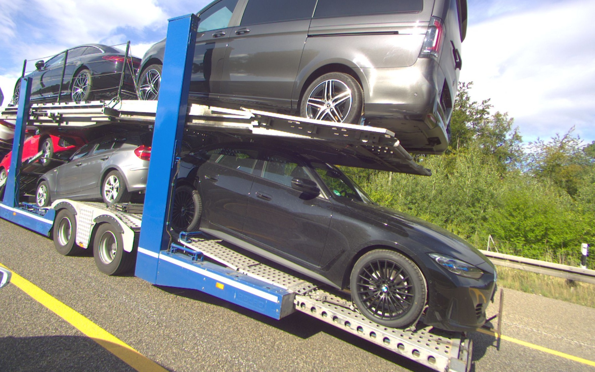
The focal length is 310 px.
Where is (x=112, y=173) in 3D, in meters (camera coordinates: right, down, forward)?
(-3.17, -0.34, 5.22)

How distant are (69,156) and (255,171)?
16.8ft

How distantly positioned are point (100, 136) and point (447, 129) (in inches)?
272

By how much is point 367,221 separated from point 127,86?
4.25m

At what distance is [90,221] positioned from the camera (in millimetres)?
4713

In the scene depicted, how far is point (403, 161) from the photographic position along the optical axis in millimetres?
3698

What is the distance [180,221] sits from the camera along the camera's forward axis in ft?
12.2

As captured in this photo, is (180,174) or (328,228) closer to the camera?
(328,228)

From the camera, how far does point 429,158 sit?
3.05m

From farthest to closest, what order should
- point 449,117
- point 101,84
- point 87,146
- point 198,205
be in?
point 87,146 → point 101,84 → point 198,205 → point 449,117

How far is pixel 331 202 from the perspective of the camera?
3099mm

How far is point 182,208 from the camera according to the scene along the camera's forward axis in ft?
12.2

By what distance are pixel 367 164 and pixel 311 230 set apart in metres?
2.29

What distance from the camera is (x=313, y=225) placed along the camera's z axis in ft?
10.3

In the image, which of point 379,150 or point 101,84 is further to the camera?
point 101,84

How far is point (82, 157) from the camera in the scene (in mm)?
6088

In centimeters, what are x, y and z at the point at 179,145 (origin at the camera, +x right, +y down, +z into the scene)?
(-148, -58, 379)

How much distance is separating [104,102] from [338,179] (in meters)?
4.82

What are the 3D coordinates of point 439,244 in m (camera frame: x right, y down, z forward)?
(1.15, 0.39, 2.50)

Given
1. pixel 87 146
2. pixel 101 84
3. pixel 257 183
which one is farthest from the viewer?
pixel 87 146

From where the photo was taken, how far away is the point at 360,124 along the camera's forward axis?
286 centimetres

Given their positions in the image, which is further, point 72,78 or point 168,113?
point 72,78

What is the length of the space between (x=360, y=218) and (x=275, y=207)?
94 centimetres
